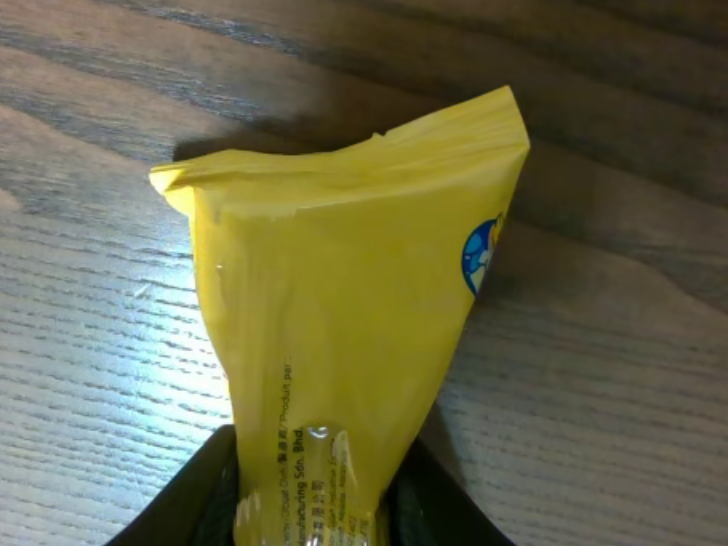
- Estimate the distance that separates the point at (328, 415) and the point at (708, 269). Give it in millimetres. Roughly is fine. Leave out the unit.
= 80
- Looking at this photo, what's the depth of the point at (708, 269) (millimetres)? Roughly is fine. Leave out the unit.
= 107
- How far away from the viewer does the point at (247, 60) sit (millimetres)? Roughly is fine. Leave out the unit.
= 94
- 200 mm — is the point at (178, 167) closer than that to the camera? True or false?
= true
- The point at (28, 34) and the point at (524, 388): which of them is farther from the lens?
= point at (524, 388)
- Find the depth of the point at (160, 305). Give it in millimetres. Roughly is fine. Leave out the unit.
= 109
